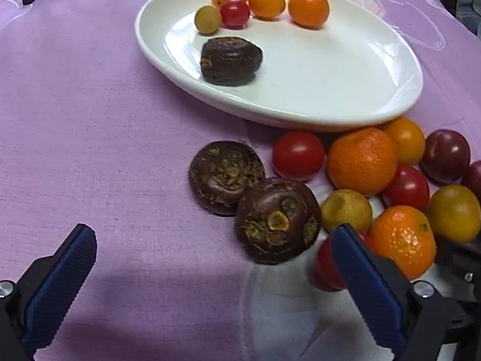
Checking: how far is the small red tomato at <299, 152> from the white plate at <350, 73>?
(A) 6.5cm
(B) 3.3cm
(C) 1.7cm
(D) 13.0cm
(D)
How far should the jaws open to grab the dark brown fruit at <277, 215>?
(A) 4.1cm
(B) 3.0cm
(A)
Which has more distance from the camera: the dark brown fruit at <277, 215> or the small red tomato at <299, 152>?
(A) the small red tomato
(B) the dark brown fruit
(A)
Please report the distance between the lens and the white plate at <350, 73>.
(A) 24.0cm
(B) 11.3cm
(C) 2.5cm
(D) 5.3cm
(A)
